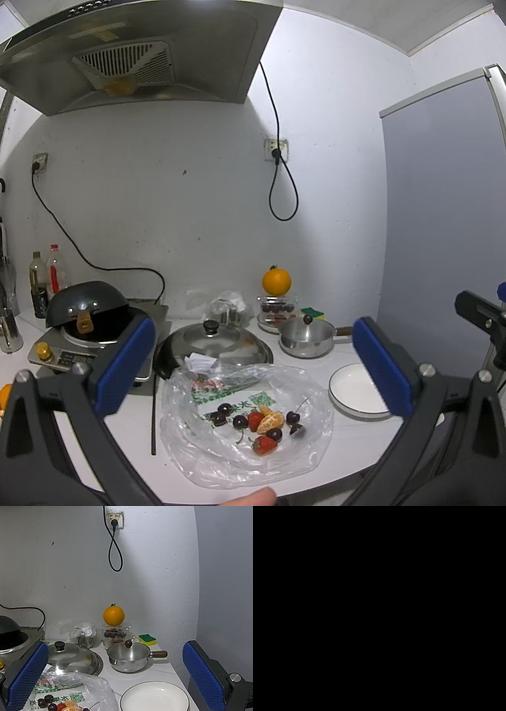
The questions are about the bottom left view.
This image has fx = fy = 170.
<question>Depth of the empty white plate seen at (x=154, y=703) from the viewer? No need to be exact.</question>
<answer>17 in</answer>
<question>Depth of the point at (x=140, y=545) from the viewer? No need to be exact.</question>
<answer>33 in</answer>
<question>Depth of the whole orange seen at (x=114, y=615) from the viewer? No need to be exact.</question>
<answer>29 in</answer>
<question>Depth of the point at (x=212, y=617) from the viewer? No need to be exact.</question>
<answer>24 in</answer>
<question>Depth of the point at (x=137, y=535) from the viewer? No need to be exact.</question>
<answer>32 in</answer>
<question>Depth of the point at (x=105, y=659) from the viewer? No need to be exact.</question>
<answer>28 in</answer>
